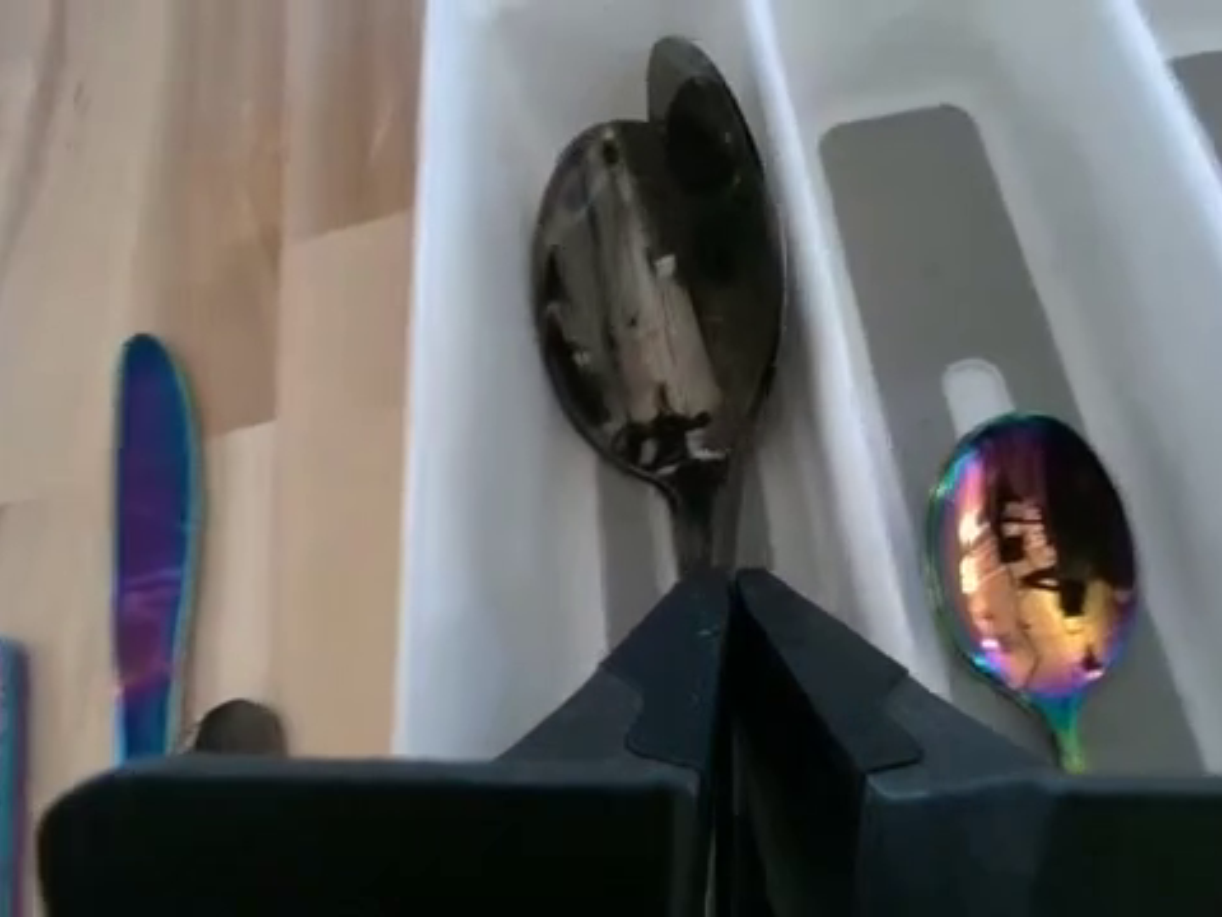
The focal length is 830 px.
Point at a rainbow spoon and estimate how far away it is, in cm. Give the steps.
Pixel: (1029, 554)
Opposite edges: (938, 612), (1135, 572)
Apparent size = √((1135 - 938)² + (612 - 572)²) = 201 px
Physical size ≈ 3.0 cm
Distance = focal length × physical size / apparent size = 830 × 3.0 / 201 = 12.4 cm
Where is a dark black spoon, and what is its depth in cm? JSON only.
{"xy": [663, 291], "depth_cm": 14.1}
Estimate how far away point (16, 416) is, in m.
0.205
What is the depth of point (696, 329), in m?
0.139
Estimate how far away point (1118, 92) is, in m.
0.140
